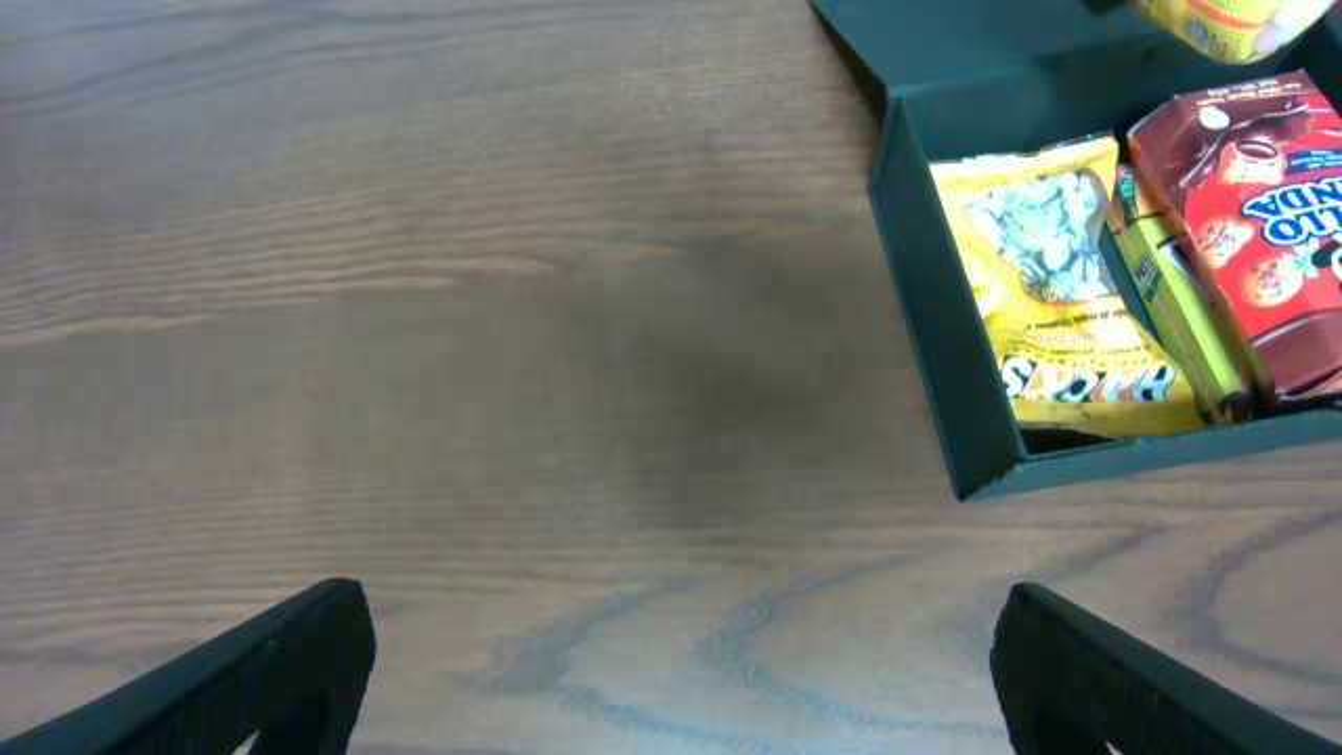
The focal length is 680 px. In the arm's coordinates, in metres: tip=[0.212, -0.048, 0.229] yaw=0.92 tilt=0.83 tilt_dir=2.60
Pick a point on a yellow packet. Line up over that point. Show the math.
Yellow packet: at (1093, 380)
Spot straight below the gripper: (730, 635)
Error right in the image: about 0.166 m
Error up in the image: about 0.109 m
Image right, in the arm's axes = (cos(yaw), sin(yaw)) = (cos(0.92), sin(0.92)) = (0.606, 0.796)
Image up, in the arm's axes = (-sin(yaw), cos(yaw)) = (-0.796, 0.606)
Move = error right * image right + error up * image up = 0.166 * (0.606, 0.796) + 0.109 * (-0.796, 0.606) = (0.014, 0.198) m
Target = tip + move = (0.212, -0.048) + (0.014, 0.198) = (0.226, 0.150) m
Length of the move = sqrt(0.014^2 + 0.198^2) = 0.198 m
Lined up before the move (within 0.02 m)? 0.198 >= 0.02, so no
